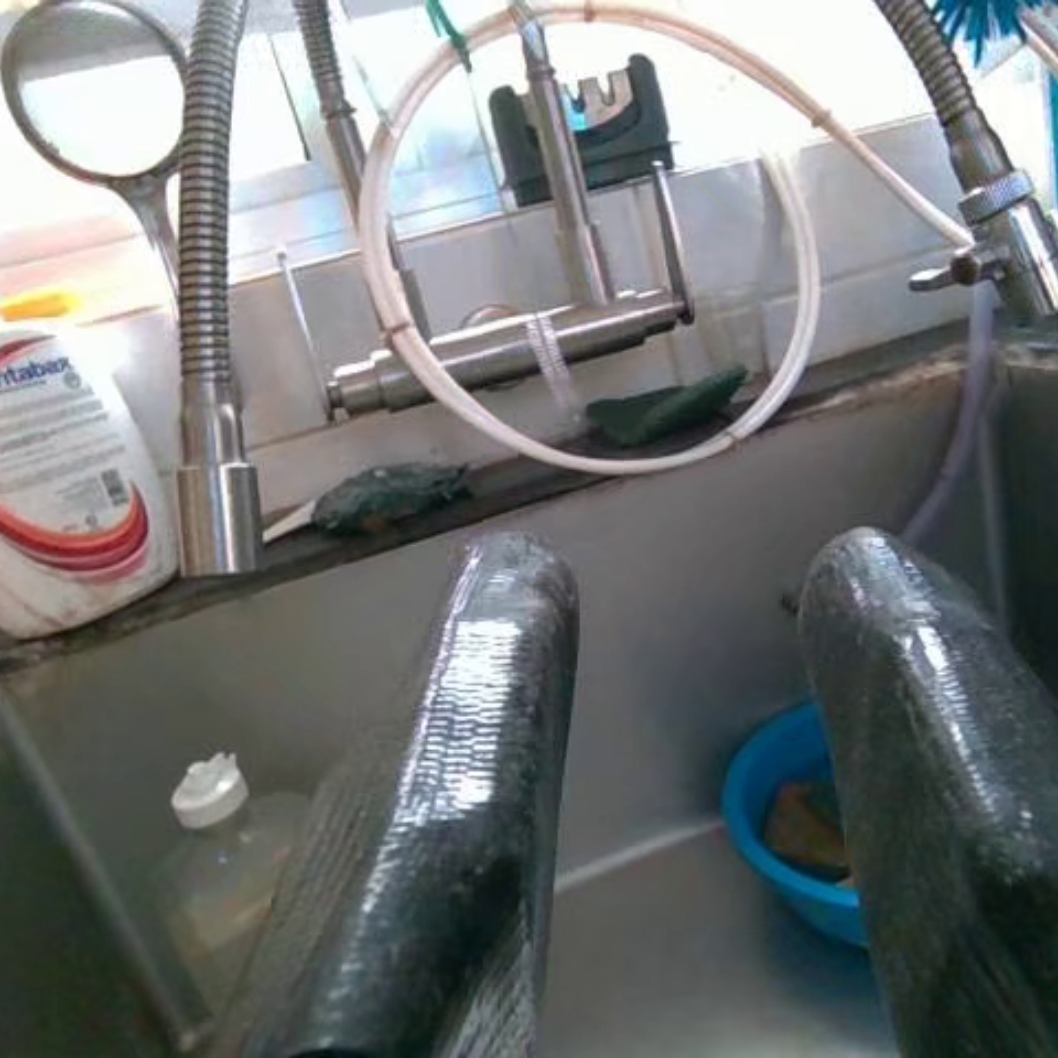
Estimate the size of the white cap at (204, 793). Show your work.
Actual size ~ 3.0 cm
Endpoints: (173, 808), (243, 776)
Size in pixels = sqrt((243 - 173)**2 + (808 - 776)**2) = 77 px
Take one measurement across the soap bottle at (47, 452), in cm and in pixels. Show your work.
Actual size ~ 13.2 cm
Endpoints: (47, 331), (47, 633)
Size in pixels = 633 - 331 = 302 px
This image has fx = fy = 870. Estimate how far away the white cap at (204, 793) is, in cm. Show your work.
Distance = focal length * actual size / size in pixels = 870 * 3.0 / 77 = 33.9 cm
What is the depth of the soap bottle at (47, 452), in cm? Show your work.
Distance = focal length * actual size / size in pixels = 870 * 13.2 / 302 = 38.0 cm
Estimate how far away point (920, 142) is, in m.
0.494
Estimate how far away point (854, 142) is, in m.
0.412
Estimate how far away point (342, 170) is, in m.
0.390
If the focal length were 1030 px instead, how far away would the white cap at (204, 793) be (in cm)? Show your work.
Distance = focal length * actual size / size in pixels = 1030 * 3.0 / 77 = 40.1 cm
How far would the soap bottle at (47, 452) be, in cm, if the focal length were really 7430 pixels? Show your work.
Distance = focal length * actual size / size in pixels = 7430 * 13.2 / 302 = 324.8 cm
